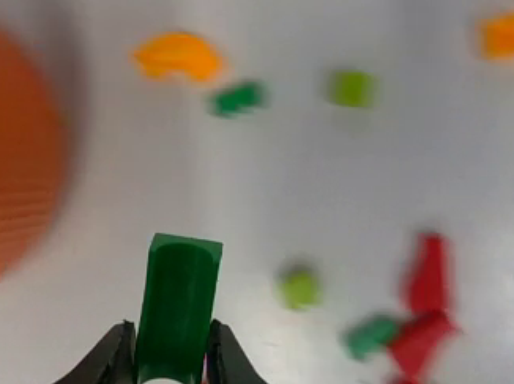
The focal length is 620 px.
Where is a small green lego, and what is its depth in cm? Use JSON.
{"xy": [352, 88], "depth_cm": 26.3}
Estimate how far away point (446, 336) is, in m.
0.281
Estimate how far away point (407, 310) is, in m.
0.282
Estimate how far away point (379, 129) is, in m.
0.275
